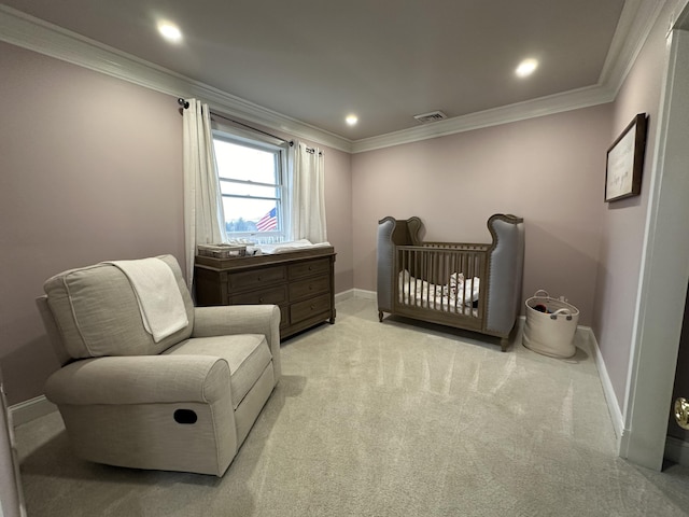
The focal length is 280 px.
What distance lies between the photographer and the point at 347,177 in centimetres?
416

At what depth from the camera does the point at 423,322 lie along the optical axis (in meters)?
3.28

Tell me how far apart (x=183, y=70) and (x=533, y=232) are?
3.48m

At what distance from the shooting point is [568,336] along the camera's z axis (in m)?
2.37

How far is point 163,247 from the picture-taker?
231cm

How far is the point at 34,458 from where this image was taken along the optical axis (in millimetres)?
1447

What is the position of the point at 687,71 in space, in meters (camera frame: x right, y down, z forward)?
(1.36, -0.74, 1.13)

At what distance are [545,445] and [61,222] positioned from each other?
10.2ft

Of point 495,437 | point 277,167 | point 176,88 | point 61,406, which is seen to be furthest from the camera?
point 277,167

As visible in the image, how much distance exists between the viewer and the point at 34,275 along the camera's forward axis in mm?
1741

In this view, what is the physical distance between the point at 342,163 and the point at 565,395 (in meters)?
3.48

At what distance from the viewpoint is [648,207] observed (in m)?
1.29

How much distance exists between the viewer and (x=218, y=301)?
7.50 ft

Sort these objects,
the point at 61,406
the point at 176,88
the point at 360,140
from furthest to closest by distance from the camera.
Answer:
the point at 360,140 → the point at 176,88 → the point at 61,406

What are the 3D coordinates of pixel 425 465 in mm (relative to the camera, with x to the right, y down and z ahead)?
(389, 991, 1360)

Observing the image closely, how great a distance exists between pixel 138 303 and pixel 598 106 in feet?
12.5

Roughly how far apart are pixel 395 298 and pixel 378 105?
2.00m

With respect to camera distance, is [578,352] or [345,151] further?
[345,151]

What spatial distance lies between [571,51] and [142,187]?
3209 mm

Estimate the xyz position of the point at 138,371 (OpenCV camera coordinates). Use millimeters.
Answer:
(-879, 480, 1214)

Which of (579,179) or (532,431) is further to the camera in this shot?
(579,179)

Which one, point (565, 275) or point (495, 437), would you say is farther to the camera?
point (565, 275)

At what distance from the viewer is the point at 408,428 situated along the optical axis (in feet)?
5.28
